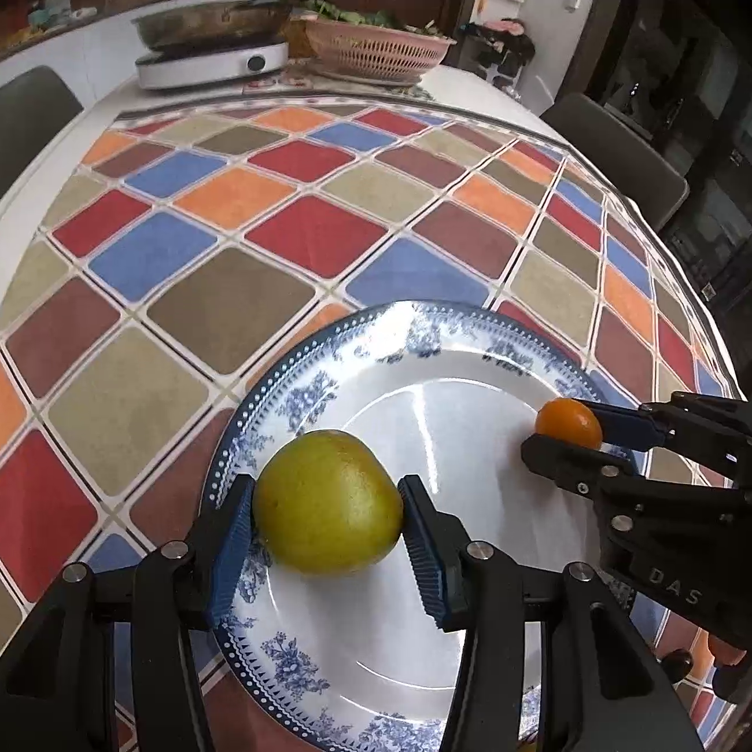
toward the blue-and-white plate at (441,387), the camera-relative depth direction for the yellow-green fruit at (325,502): farther
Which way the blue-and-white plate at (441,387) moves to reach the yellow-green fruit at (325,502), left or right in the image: left.
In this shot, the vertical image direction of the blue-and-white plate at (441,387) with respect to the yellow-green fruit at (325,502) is up.
